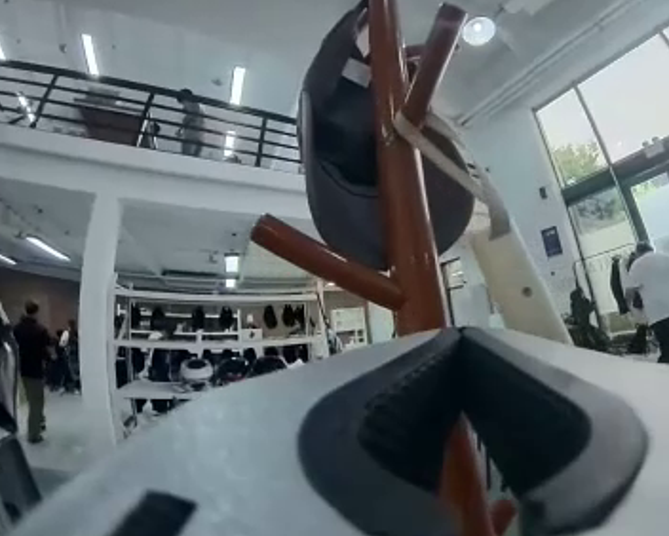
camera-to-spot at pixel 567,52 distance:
8.3 ft
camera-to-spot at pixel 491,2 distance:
8.7 ft
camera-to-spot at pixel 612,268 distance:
8.5 ft
